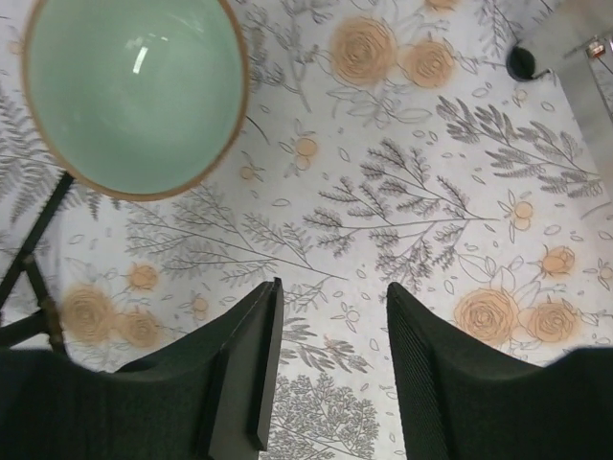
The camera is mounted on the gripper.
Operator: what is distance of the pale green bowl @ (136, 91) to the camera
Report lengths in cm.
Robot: Around 26 centimeters.
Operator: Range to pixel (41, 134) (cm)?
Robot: I'd say 23 centimeters.
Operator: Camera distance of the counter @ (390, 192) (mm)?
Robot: Roughly 254 millimeters.
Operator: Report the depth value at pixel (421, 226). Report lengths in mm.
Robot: 253 millimeters, roughly.
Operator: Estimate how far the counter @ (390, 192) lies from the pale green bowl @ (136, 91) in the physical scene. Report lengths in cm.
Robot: It's about 17 centimeters.
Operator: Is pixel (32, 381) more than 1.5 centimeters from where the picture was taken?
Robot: Yes.
